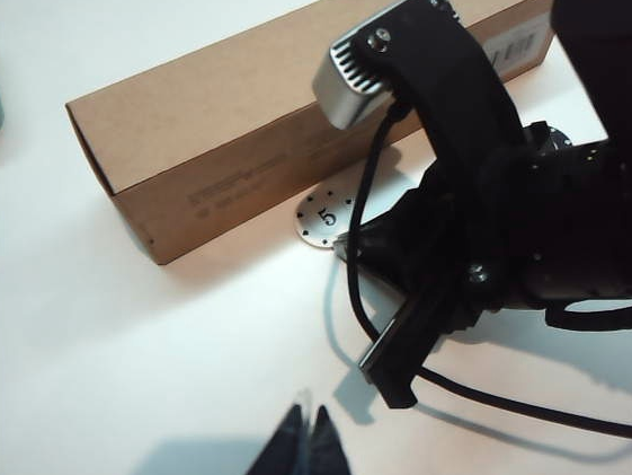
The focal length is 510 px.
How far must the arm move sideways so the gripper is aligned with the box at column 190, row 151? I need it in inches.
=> 2.7 inches left
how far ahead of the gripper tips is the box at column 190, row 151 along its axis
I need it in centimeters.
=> 15.6 centimeters
